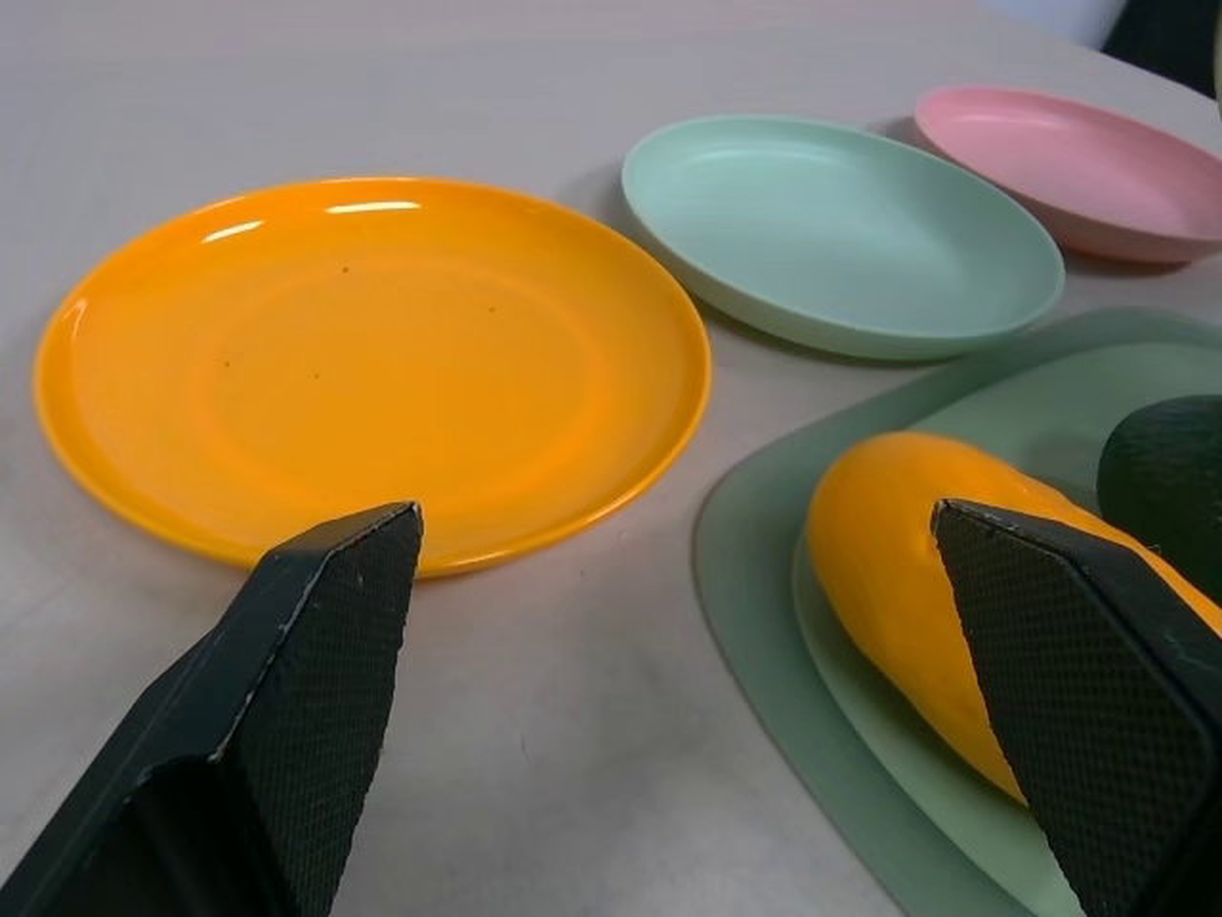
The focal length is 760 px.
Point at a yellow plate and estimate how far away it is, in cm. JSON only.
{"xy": [365, 365], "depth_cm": 24.3}
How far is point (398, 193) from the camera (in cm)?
29.7
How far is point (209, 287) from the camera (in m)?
0.255
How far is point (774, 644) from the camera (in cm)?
18.5
